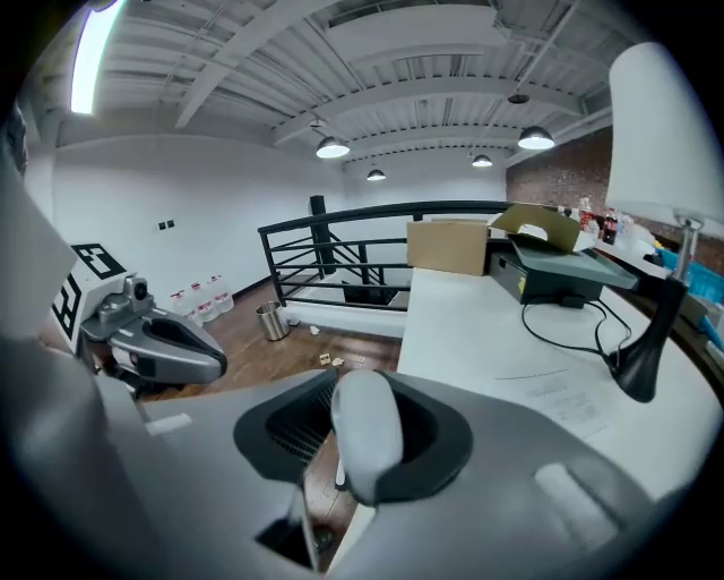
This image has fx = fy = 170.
Operator: Give the depth of the surface at 502,176 relative to the camera.
Robot: 405 cm
Operator: Pick the farther one: the surface at 411,355 or the surface at 313,236.
Robot: the surface at 313,236
Operator: Please compute the straight-line distance between the surface at 411,355 and the surface at 229,309.
Robot: 286 cm
